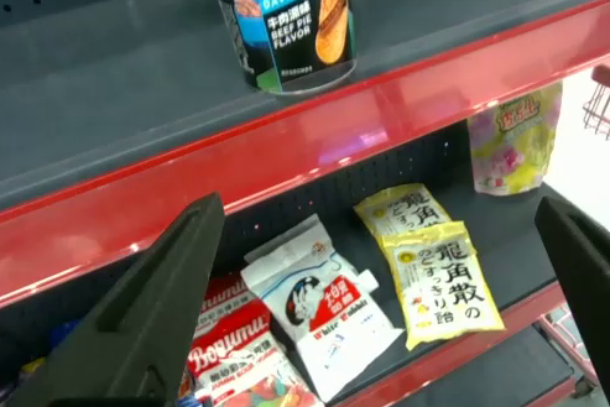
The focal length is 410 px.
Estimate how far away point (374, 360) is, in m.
0.537
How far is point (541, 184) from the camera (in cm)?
72.4
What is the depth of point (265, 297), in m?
0.572
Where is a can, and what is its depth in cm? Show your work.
Location: (291, 32)
Edges: (234, 45), (354, 45)
Span in the image = 354 - 234 = 120 px
Physical span ≈ 6.2 cm
Distance = focal length · physical span / span in the image = 410 · 6.2 / 120 = 21.2 cm
